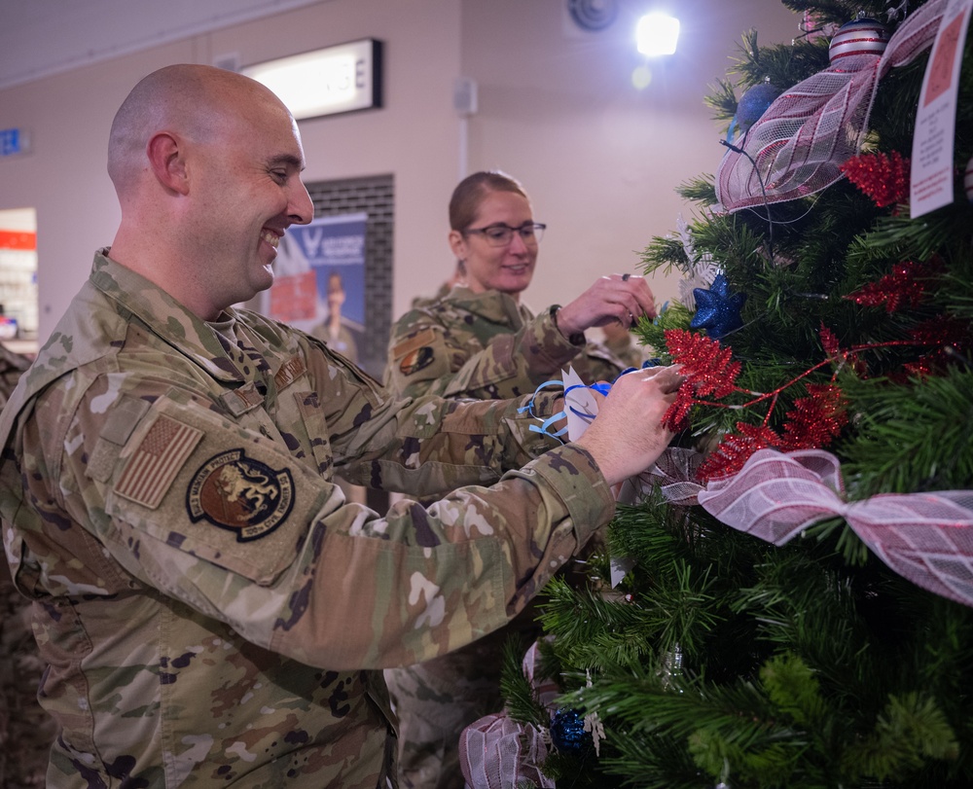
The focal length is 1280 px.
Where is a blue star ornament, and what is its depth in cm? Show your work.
Position in the image: (717, 308)
Edges: (714, 339), (721, 274)
Span in the image = sqrt((721 - 714)^2 + (339 - 274)^2) = 65 px
Physical span ≈ 8.7 cm
Depth = focal length * physical span / span in the image = 1280 * 8.7 / 65 = 171.3 cm
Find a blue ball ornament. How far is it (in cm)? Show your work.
Position in the image: (752, 107)
Edges: (727, 141), (772, 84)
Span in the image = sqrt((772 - 727)^2 + (141 - 84)^2) = 73 px
Physical span ≈ 10.1 cm
Depth = focal length * physical span / span in the image = 1280 * 10.1 / 73 = 177.1 cm
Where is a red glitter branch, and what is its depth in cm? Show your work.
Position in the image: (803, 414)
Edges: (663, 420), (954, 344)
Span in the image = sqrt((954 - 663)^2 + (420 - 344)^2) = 301 px
Physical span ≈ 37.2 cm
Depth = focal length * physical span / span in the image = 1280 * 37.2 / 301 = 158.2 cm
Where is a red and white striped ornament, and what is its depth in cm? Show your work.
Position in the image: (858, 39)
Edges: (828, 48), (886, 30)
Span in the image = sqrt((886 - 828)^2 + (48 - 30)^2) = 61 px
Physical span ≈ 7.7 cm
Depth = focal length * physical span / span in the image = 1280 * 7.7 / 61 = 161.6 cm
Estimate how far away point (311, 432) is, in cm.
208.0
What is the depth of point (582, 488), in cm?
171.0
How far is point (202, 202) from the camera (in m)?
1.934
